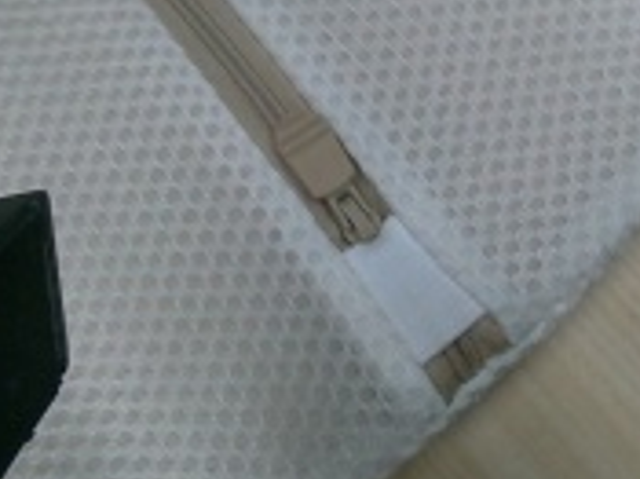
> I want to know how far the point at (64,447) is from the slider at (330,180). Report lengths in cm. Answer in JSON.
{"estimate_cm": 6.8}
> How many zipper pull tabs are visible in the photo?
One
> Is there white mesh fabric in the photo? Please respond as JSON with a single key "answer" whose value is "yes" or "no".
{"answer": "yes"}
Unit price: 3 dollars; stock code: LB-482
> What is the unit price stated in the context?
3 dollars
> Give me the depth of the slider at (330,180). Report lengths in cm. Answer in JSON.
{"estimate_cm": 15.1}
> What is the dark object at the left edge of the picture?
Probably a gripper finger
> From the camera's point of view, is the point at (418,415) more than 6.3 cm away? Answer in JSON.
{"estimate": true}
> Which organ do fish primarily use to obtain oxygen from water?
Fish primarily use their gills to obtain oxygen from water.
> Where along the depth axis is the point at (480,356), counting from the camera in cm? Answer in JSON.
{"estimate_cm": 14.7}
